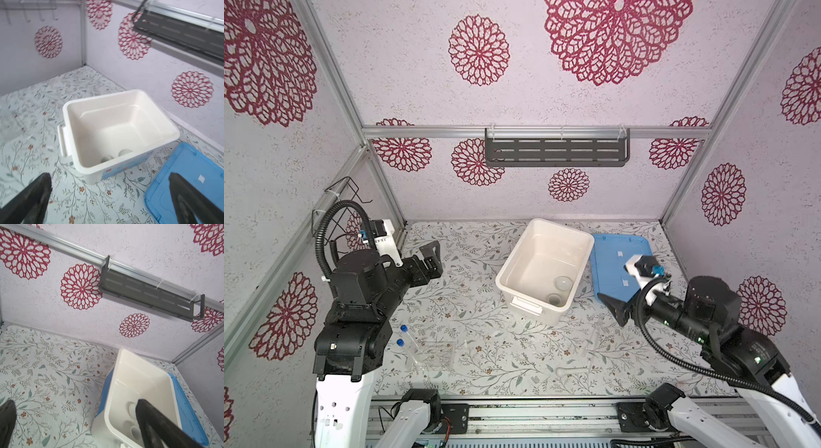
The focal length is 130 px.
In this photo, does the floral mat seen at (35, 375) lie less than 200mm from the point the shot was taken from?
no
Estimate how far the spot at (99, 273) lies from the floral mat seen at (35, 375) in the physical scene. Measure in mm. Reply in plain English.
The vector from the floral mat seen at (35, 375) to the spot at (99, 273) has a length of 491mm.
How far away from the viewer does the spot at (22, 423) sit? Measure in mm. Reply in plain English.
In camera coordinates, the spot at (22, 423) has a depth of 347mm.
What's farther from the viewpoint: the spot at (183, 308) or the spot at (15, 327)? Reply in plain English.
Looking at the spot at (183, 308) and the spot at (15, 327), the one further back is the spot at (183, 308).
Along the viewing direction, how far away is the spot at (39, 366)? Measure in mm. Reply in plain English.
The spot at (39, 366) lies at roughly 494mm from the camera.
